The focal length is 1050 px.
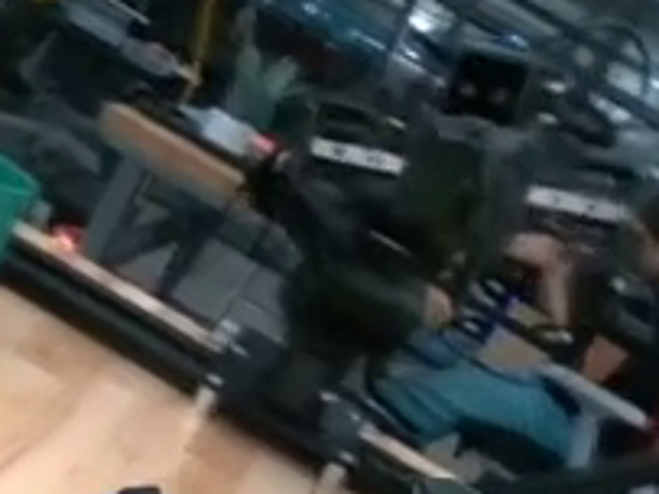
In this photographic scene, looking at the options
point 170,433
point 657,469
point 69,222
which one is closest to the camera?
point 170,433

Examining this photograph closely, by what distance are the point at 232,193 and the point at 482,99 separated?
1.54 meters

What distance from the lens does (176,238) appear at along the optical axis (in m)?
2.77

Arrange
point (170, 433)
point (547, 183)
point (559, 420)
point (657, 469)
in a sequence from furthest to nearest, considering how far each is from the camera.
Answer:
point (559, 420) > point (657, 469) > point (170, 433) > point (547, 183)

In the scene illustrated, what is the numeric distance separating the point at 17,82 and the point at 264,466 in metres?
4.64

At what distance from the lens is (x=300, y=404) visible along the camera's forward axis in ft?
2.54

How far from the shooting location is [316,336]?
773mm

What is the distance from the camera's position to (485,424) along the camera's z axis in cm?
240.5

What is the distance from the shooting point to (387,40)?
4.83 meters

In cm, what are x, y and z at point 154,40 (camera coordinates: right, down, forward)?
(-79.7, -91.5, 474.2)

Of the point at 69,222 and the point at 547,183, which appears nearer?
the point at 547,183

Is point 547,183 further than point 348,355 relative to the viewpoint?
No

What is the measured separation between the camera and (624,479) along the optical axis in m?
0.76

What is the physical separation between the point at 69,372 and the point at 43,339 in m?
0.04

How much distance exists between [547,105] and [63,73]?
14.708ft

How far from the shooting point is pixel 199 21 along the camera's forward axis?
475.7 centimetres

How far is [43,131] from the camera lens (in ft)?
16.57

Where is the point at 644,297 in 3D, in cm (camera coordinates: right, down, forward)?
(62.3, 10.7, 221.6)

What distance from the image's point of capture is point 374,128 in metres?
0.63

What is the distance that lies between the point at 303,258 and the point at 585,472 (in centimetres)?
25.5

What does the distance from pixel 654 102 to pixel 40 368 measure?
15.295 feet

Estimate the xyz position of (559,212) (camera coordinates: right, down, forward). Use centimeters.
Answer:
(12.5, -1.7, 61.0)
